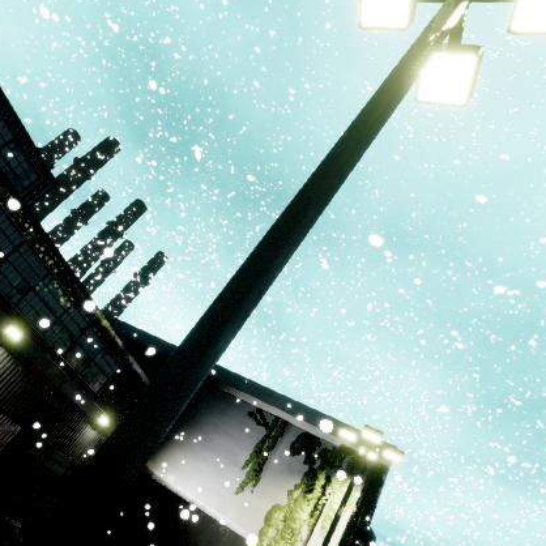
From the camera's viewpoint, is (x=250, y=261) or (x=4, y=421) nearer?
(x=250, y=261)

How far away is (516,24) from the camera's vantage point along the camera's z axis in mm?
5405

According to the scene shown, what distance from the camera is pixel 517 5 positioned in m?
5.30

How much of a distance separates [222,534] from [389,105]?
21.3 m

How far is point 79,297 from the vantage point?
13.1 metres

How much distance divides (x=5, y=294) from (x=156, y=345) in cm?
1114

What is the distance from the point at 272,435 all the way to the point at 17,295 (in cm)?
1221

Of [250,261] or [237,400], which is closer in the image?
[250,261]

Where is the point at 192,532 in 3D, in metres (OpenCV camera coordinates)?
(-4.06, 13.14, 19.29)

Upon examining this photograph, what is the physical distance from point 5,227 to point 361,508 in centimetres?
1622

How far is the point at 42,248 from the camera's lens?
11.5 metres

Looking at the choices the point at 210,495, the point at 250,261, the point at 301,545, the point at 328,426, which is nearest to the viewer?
the point at 250,261

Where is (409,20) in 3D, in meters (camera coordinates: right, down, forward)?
(1.67, -3.09, 5.87)

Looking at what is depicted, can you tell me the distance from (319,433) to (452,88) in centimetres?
1513

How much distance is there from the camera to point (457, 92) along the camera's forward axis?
6145 mm

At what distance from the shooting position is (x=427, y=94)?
635 cm

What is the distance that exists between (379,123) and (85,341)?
13.1 m

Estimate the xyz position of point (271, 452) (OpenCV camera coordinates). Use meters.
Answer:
(-0.11, 8.15, 17.93)

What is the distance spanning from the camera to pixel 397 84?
4.09 m

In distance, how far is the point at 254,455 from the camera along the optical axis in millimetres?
17838

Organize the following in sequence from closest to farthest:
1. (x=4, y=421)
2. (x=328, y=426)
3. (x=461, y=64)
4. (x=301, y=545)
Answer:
(x=328, y=426)
(x=461, y=64)
(x=4, y=421)
(x=301, y=545)

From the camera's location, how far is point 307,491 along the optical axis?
1654 cm

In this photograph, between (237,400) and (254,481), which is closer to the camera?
(254,481)
